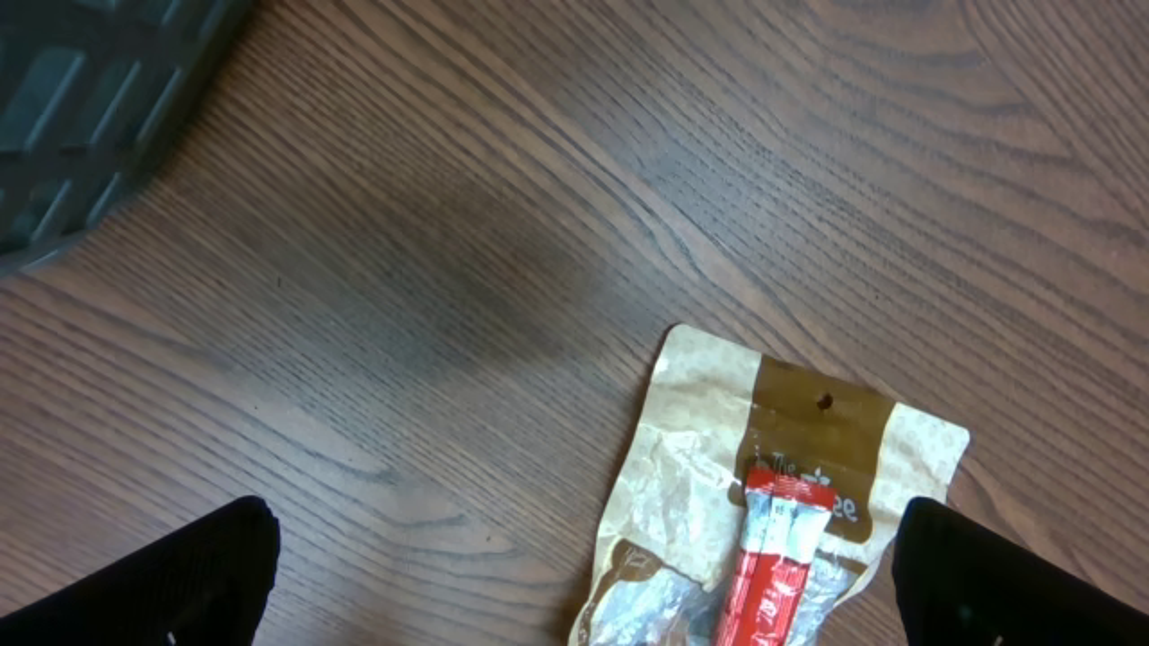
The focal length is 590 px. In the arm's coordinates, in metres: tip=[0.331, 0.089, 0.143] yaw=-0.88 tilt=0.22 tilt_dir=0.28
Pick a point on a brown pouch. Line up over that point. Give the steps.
Brown pouch: pixel (740, 410)
Where the gripper would land: (541, 315)
Error right in the picture ≈ 0.085 m
Error up in the picture ≈ -0.040 m
Picture right, in the arm's axes = (cos(yaw), sin(yaw)) = (cos(-0.88), sin(-0.88)) = (0.637, -0.771)
Picture up, in the arm's axes = (-sin(yaw), cos(yaw)) = (0.771, 0.637)
Move = error right × picture right + error up × picture up = 0.085 × (0.637, -0.771) + (-0.040) × (0.771, 0.637) = (0.023, -0.091) m
Goal = tip + move = (0.331, 0.089) + (0.023, -0.091) = (0.354, -0.002) m
Distance to move = √(0.023² + (-0.091)²) = 0.094 m
Lined up to begin with (within 0.02 m)? 0.094 ≥ 0.02, so no
